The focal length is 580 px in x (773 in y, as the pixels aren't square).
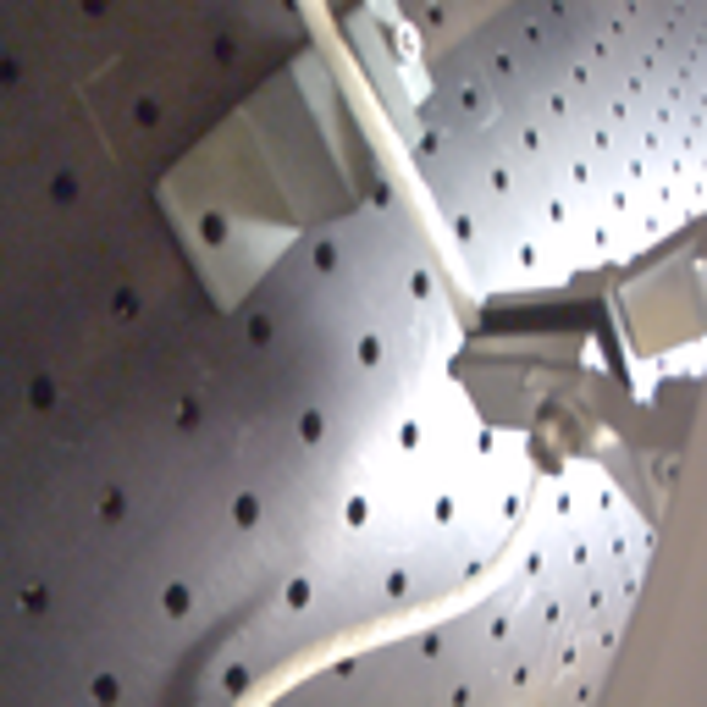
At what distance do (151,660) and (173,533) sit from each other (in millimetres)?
25

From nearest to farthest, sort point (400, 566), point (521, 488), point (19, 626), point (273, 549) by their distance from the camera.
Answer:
point (19, 626)
point (273, 549)
point (400, 566)
point (521, 488)

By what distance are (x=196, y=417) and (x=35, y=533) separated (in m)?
0.045

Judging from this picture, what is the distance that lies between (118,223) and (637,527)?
0.859 ft

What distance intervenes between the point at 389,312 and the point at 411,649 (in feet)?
0.269

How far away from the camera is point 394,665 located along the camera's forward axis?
0.175 m

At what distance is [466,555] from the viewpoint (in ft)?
0.632

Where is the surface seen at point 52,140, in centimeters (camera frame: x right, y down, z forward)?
(-6.8, -3.6, 11.4)

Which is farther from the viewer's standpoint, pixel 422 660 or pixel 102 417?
pixel 422 660

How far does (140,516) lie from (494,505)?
12.3 centimetres

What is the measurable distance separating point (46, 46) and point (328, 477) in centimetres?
11.0

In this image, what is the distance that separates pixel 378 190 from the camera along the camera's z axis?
17.3 cm

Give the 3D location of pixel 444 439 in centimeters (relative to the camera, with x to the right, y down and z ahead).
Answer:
(2.8, 2.0, 18.5)

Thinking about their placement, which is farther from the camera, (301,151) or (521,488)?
(521,488)

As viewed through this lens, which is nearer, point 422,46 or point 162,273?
point 162,273

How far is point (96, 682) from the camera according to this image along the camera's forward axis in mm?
131

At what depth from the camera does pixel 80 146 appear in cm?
11.8

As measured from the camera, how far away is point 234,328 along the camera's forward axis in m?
0.142

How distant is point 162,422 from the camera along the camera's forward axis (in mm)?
131

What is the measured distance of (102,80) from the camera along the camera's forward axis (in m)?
0.120

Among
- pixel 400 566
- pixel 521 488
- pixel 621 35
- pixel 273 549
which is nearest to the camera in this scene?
pixel 273 549

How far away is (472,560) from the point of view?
0.638ft

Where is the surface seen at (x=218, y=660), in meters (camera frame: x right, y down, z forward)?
(-0.036, 0.059, 0.140)
